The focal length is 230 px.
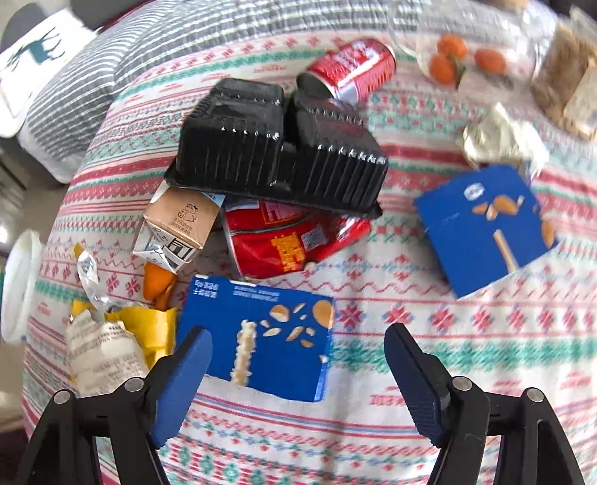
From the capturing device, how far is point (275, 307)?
0.14 m

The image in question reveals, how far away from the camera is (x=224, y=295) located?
148 mm

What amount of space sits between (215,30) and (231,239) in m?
0.39

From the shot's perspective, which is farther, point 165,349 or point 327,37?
point 327,37

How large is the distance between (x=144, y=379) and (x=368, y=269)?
135 mm

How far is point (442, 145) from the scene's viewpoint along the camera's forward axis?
0.17m

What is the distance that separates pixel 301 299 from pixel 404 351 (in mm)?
65

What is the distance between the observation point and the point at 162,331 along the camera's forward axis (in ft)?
0.50

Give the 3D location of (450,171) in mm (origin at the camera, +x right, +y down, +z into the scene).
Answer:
(112, -58, 167)

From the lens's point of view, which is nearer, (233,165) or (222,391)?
(233,165)

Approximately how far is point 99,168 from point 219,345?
302mm

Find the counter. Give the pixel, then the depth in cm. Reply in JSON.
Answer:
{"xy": [466, 336], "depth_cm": 13.0}

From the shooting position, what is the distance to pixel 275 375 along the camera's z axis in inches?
5.02

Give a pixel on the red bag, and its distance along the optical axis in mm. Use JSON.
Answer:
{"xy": [295, 239], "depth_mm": 147}

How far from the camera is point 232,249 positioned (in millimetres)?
137

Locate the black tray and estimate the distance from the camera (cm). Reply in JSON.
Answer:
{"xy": [280, 146], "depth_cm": 10.7}

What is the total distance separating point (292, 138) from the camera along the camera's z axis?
0.12 metres

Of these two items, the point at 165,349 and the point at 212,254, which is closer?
the point at 165,349

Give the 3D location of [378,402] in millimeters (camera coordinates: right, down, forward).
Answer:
(48, 93, 135)

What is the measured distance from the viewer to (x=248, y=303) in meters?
0.14
